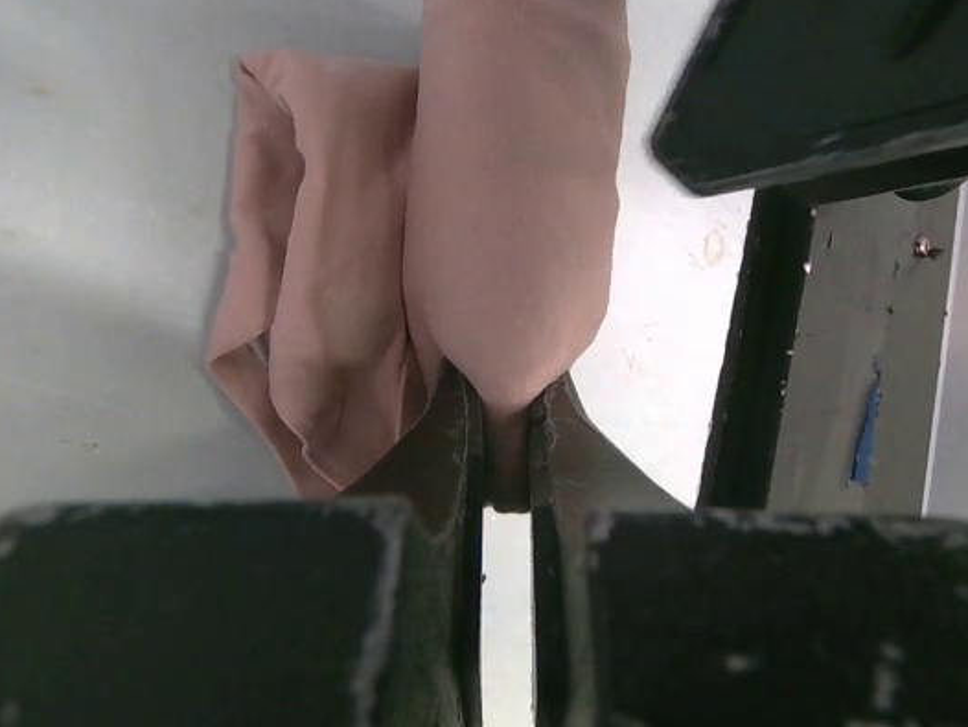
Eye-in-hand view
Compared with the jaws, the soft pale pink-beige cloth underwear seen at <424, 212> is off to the left.
